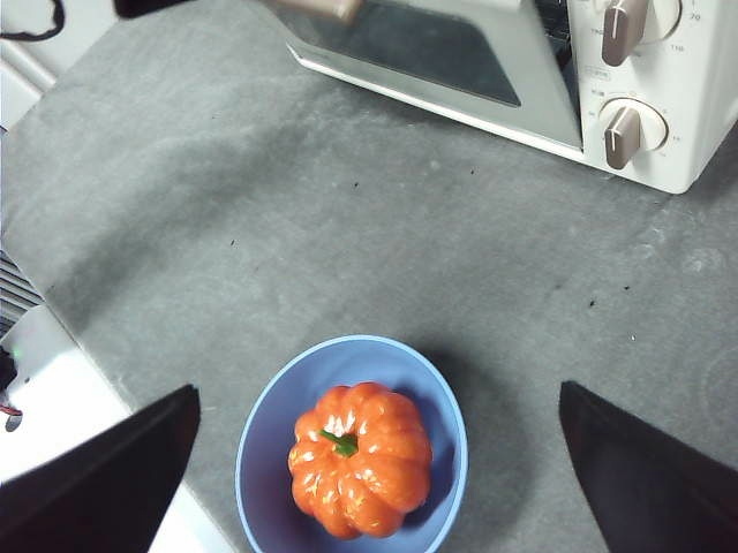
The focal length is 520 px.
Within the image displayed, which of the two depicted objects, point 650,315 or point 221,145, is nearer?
point 650,315

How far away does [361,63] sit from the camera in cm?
42.6

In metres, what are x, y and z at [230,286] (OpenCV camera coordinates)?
(-0.125, 0.010, 0.440)

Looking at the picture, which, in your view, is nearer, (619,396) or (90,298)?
(619,396)

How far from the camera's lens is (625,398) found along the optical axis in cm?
29.2

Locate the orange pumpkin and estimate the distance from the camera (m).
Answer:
(359,459), 0.272 m

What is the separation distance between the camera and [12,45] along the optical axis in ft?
4.084

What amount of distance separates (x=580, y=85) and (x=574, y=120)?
0.123ft

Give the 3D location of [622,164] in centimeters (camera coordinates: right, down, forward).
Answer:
(13.2, -6.0, 28.2)

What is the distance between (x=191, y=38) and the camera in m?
0.650

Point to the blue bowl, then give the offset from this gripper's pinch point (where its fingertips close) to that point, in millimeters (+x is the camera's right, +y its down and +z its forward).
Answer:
[266,461], offset (-67, 82, 188)

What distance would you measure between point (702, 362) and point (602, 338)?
52 mm

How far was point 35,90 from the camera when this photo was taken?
4.367 feet

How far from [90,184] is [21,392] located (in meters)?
0.237

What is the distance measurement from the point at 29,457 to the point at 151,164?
0.998ft

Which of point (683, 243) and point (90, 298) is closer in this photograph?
point (683, 243)

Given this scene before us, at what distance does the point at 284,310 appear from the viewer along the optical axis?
0.407 m

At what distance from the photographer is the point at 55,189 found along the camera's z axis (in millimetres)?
608

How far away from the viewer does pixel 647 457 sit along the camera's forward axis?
0.086 meters
